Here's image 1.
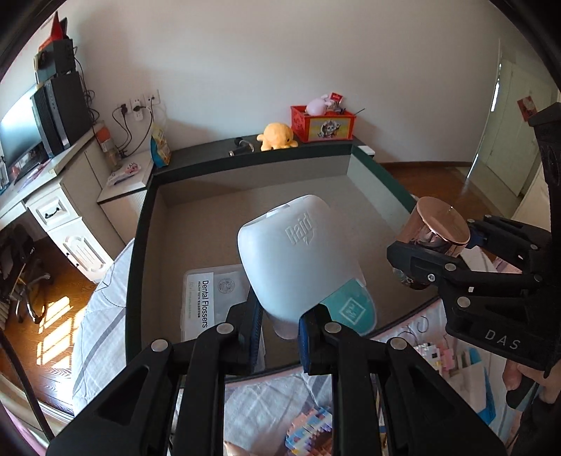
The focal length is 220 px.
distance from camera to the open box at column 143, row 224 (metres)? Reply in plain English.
It's about 0.183 metres away.
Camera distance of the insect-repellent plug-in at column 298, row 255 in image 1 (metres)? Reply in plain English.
The insect-repellent plug-in at column 298, row 255 in image 1 sits about 0.080 metres away.
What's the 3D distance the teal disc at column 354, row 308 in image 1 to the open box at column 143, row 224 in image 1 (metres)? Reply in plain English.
0.195 metres
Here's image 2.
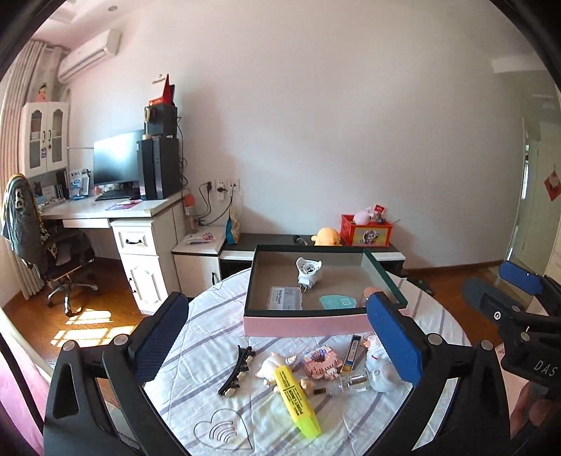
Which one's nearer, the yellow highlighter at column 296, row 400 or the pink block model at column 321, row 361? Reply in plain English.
The yellow highlighter is closest.
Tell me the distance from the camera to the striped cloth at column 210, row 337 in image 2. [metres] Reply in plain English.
The striped cloth at column 210, row 337 in image 2 sits about 0.306 metres away.
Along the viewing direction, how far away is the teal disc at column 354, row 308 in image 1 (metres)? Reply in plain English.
Estimated at 0.088 metres.
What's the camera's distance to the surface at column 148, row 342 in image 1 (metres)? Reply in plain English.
Approximately 0.121 metres.
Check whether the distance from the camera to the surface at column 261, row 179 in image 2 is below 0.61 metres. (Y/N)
N.
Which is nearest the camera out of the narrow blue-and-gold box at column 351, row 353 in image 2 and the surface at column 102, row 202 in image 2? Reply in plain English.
The narrow blue-and-gold box at column 351, row 353 in image 2, by the look of it.
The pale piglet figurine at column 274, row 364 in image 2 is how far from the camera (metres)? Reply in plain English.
It's 0.235 metres away.
